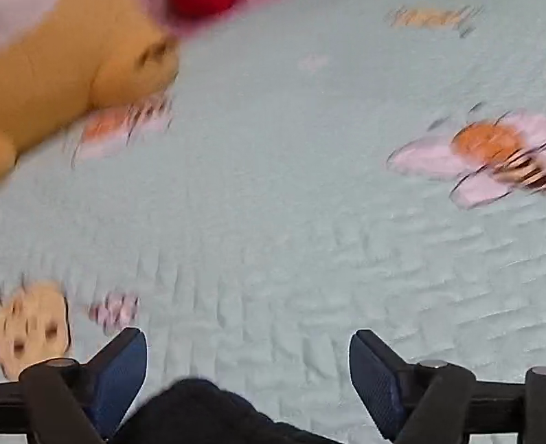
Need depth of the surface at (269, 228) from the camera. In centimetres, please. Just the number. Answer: 33.1
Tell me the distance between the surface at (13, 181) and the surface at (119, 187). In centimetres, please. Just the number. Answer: 17.1
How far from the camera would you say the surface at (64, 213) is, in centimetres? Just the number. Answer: 42.0
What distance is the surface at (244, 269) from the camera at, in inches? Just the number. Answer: 12.1
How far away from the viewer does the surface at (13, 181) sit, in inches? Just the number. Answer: 19.9
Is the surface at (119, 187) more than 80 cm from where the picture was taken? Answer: no
